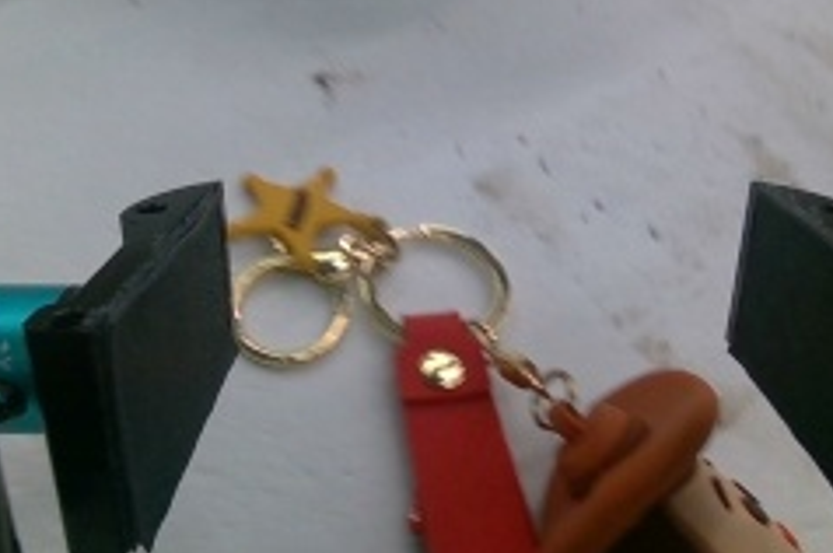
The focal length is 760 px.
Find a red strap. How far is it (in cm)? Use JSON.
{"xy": [474, 526], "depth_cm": 12.1}
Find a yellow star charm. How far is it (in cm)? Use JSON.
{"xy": [295, 215], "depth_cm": 16.0}
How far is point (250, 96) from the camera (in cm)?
18.4
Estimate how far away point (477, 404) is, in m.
0.135
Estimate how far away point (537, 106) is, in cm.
19.8
